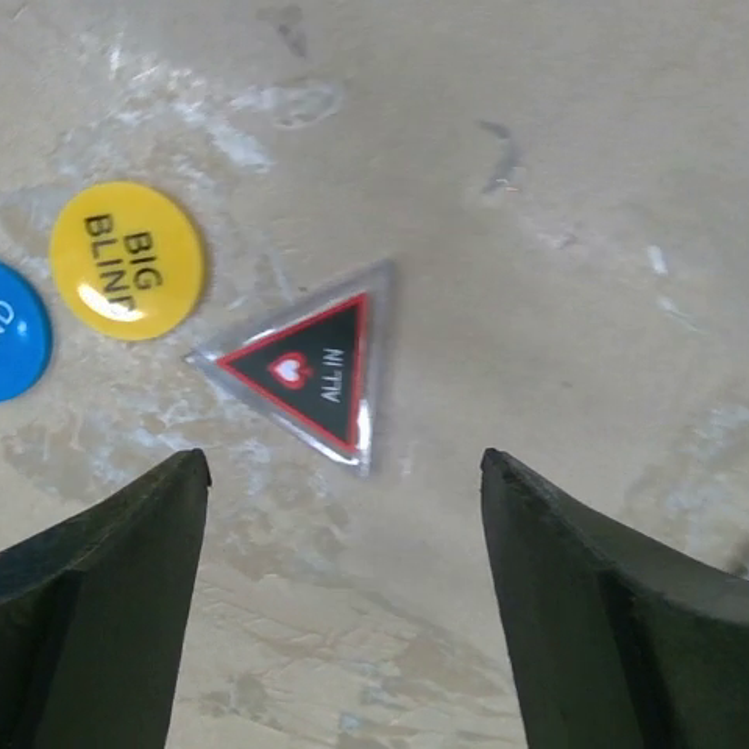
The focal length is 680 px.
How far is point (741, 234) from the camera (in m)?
0.195
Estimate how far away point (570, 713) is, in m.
0.091
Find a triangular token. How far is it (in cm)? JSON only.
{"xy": [311, 372], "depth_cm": 21.2}
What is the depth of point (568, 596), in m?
0.092
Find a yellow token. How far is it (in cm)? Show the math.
Position in the image: (127, 261)
Opposite edges: (127, 181), (127, 340)
Size in pixels = 340 − 181 = 159 px
Physical size ≈ 4.9 cm
Distance from the camera = focal length × physical size ÷ size in pixels = 680 × 4.9 ÷ 159 = 21.0 cm
